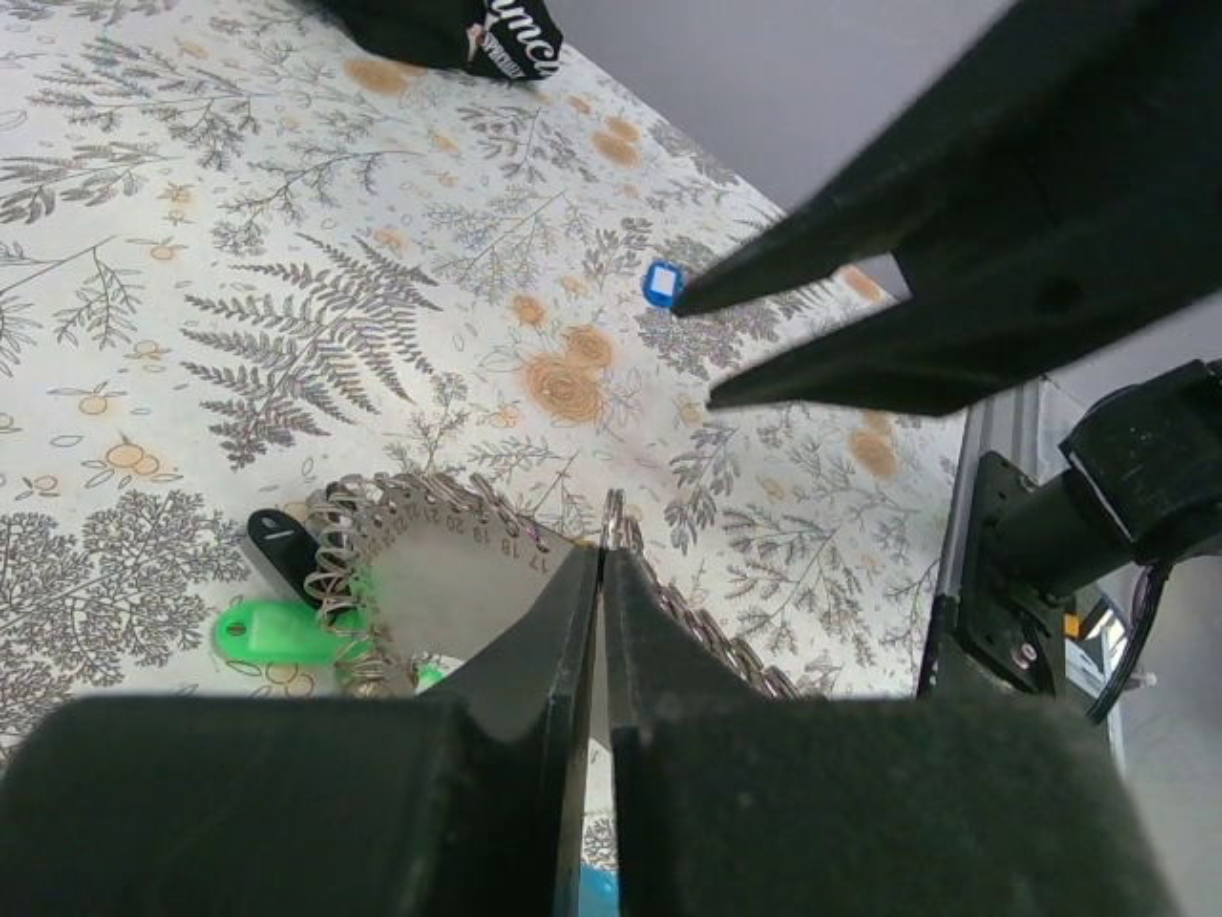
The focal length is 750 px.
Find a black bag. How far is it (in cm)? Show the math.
Location: (503, 39)
Edges: (354, 40), (562, 40)
Size in the image = 562 − 354 = 208 px
Actual size ≈ 14.6 cm
Depth = focal length × actual size / size in the image = 750 × 14.6 / 208 = 52.6 cm
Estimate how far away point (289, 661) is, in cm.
24.0
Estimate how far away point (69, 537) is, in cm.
23.2
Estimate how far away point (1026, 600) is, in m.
0.434
